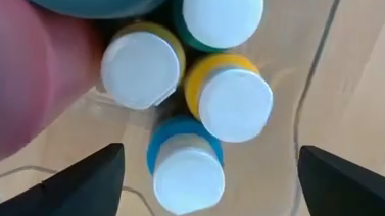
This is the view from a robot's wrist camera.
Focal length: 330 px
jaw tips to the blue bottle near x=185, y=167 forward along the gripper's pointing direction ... 0.8 cm.
